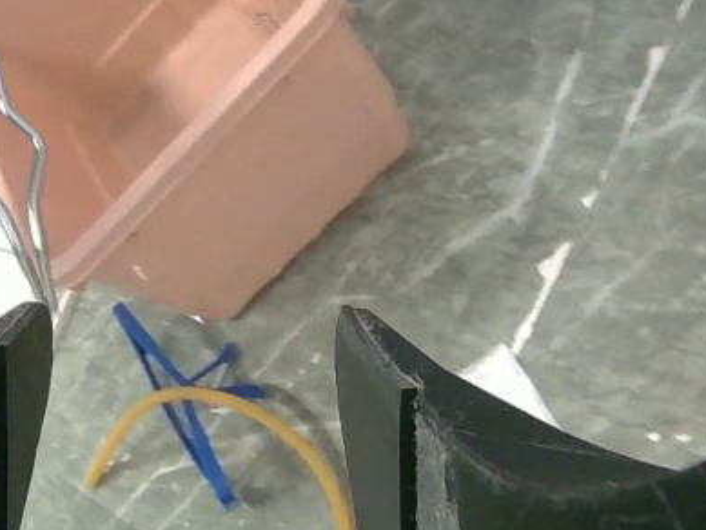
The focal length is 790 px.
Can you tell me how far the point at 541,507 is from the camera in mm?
57

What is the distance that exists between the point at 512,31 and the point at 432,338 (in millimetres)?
188

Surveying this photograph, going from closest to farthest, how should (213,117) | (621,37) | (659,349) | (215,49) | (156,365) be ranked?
(213,117), (659,349), (621,37), (156,365), (215,49)

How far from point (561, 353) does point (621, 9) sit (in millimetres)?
191

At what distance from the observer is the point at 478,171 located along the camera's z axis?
17.56 inches

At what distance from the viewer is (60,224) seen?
16.31 inches

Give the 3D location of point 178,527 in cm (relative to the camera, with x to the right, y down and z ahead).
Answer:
(-10.1, 15.1, 44.9)

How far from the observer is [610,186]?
1.341 ft

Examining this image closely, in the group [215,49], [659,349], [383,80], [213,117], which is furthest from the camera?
[215,49]

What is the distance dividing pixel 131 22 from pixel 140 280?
0.281 m

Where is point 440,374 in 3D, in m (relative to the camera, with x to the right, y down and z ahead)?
(0.011, 0.015, 0.110)

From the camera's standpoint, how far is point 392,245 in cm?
45.3

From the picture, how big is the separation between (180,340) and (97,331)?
82 mm

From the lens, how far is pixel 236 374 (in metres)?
0.471

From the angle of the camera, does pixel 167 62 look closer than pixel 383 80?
No

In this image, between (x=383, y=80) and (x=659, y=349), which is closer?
(x=659, y=349)

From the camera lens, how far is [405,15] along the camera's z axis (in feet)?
1.692

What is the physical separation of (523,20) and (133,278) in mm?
269

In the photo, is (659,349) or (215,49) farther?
(215,49)

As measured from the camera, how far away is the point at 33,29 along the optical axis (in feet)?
1.771

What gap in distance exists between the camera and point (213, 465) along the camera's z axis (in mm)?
441

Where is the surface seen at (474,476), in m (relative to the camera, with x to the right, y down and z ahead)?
(0.010, 0.018, 0.071)

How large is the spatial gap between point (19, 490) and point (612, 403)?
11.75 inches
